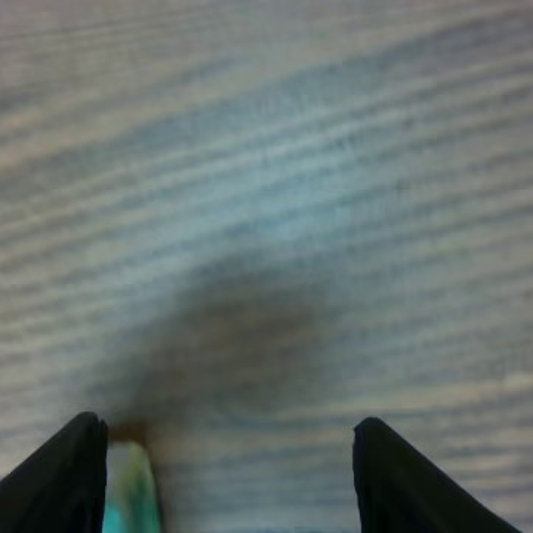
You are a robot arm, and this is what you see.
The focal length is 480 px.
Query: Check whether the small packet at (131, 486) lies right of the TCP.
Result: No
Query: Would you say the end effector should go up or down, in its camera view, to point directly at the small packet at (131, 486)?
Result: Down
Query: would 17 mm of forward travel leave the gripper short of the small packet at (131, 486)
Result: Yes
